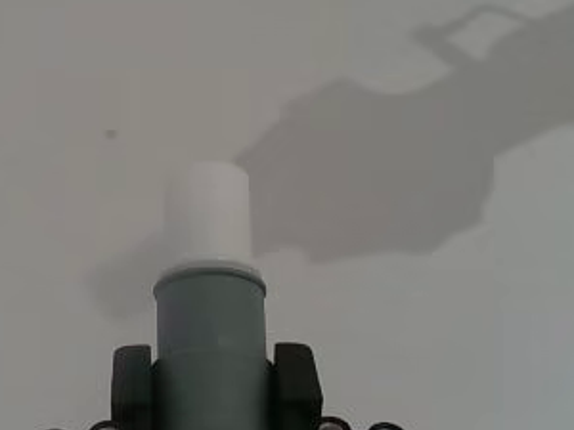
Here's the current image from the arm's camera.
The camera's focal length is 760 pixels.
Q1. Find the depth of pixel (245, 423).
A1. Close to 5.8 in.

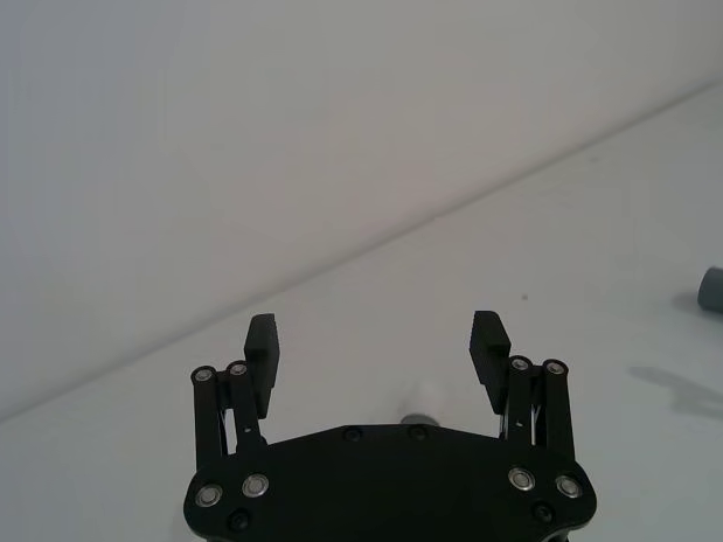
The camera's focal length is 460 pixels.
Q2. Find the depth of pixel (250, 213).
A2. Close to 14.7 in.

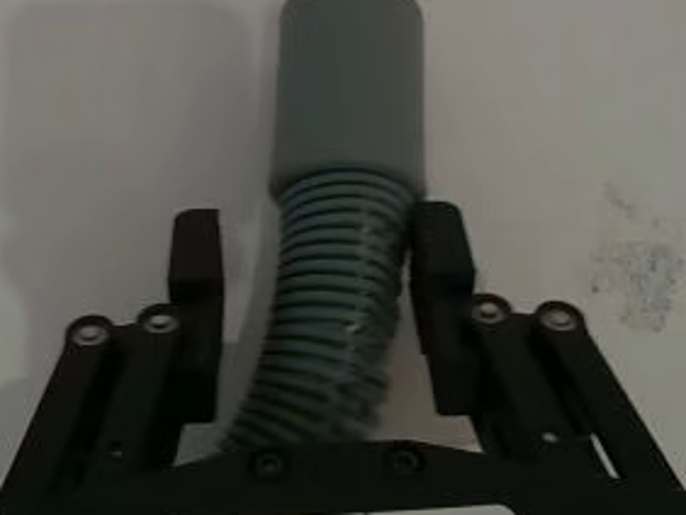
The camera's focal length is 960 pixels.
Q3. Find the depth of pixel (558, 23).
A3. Close to 7.5 in.

